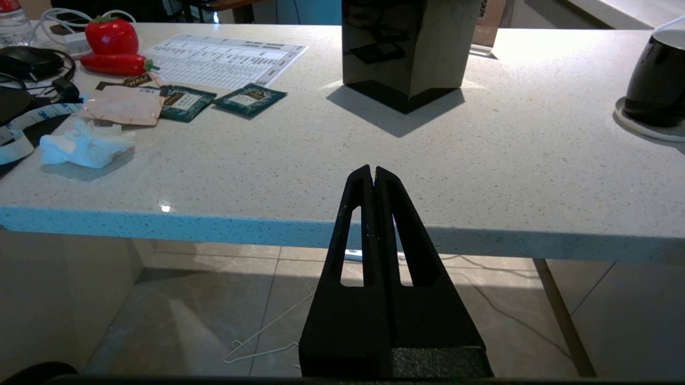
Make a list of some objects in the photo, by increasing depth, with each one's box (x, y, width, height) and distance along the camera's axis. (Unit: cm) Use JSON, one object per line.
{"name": "crumpled white tissue", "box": [40, 119, 95, 49], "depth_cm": 37.9}
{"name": "black mug", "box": [624, 25, 61, 102], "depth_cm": 43.3}
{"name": "round coaster", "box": [615, 97, 70, 45], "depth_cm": 43.8}
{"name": "black box", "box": [341, 0, 141, 113], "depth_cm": 44.4}
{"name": "beige paper packet", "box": [78, 87, 86, 39], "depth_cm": 48.2}
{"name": "green tea packet", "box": [160, 86, 57, 36], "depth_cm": 50.0}
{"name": "green tea packet", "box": [212, 83, 75, 35], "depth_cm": 50.9}
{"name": "black computer mouse", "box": [0, 46, 64, 35], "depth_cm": 56.9}
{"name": "red chili pepper", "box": [80, 54, 79, 22], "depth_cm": 58.4}
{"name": "red chili pepper", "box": [85, 15, 54, 40], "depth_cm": 60.5}

